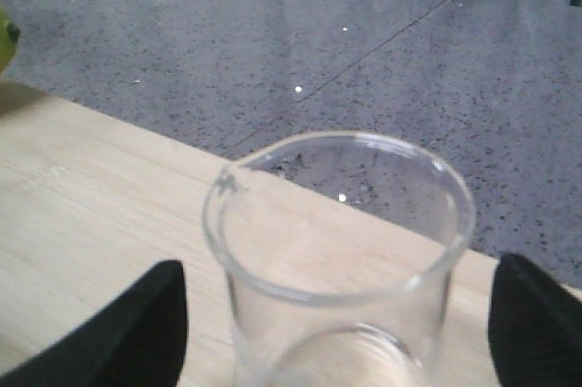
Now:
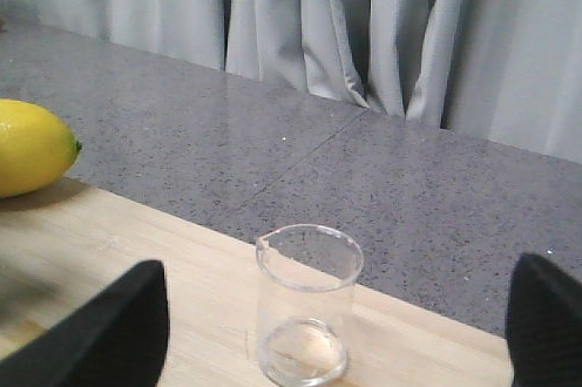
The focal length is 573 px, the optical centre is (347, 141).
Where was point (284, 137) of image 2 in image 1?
[345, 28]
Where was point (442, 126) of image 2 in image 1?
[574, 2]
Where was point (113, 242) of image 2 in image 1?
[50, 176]
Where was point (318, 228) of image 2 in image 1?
[368, 138]
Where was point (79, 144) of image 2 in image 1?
[13, 30]
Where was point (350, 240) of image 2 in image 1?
[439, 166]
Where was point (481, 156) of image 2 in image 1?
out of view
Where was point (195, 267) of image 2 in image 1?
[171, 218]
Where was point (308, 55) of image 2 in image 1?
out of view
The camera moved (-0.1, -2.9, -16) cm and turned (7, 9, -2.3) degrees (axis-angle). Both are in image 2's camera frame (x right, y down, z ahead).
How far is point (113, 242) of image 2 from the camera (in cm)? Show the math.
Match in image 1: (50, 176)
Lens distortion: small
Corrected for the turn = (50, 176) rotated by (-7, -9, 2.3) degrees = (-84, 239)
Parallax in x = -84 − 113 = -197 px
Pixels from centre = -84 − 347 = -431 px
Depth = (focal length × move right − pixels from centre × move ahead) ÷ parallax = (573 × (-0.1) − (-431) × (-16)) ÷ (-197) = (-57.3 − 6896) ÷ (-197) = -6953.3 ÷ (-197) = 35.3 cm
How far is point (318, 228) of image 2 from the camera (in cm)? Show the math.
Match in image 1: (368, 138)
Lens distortion: small
Corrected for the turn = (368, 138) rotated by (-7, -9, 2.3) degrees = (276, 208)
Parallax in x = 276 − 318 = -42 px
Pixels from centre = 276 − 347 = -71 px
Depth = (focal length × move right − pixels from centre × move ahead) ÷ parallax = (573 × (-0.1) − (-71) × (-16)) ÷ (-42) = (-57.3 − 1136) ÷ (-42) = -1193.3 ÷ (-42) = 28.4 cm
